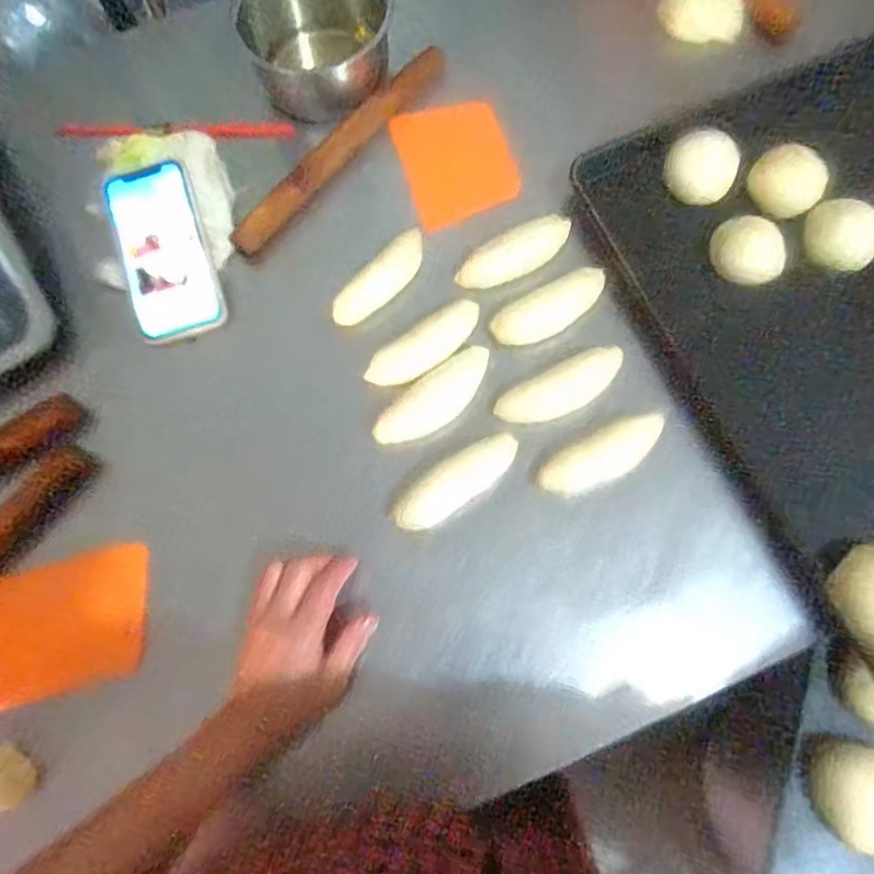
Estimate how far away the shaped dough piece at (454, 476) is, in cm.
49.3
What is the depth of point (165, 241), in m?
0.534
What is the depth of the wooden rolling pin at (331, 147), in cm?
59.3
